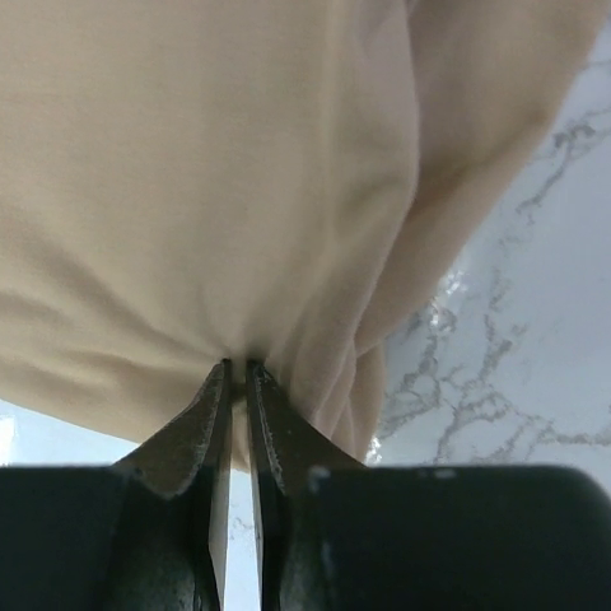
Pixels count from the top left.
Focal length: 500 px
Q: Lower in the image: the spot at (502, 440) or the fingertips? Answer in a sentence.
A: The spot at (502, 440) is lower in the image.
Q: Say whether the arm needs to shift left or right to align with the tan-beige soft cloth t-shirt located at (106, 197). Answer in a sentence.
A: From the hand's current position, the tan-beige soft cloth t-shirt located at (106, 197) is to the left.
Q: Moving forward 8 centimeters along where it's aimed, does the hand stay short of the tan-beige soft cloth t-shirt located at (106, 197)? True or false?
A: False
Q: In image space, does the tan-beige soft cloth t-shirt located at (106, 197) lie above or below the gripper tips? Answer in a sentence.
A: The tan-beige soft cloth t-shirt located at (106, 197) appears above the gripper tips in the 2D image.
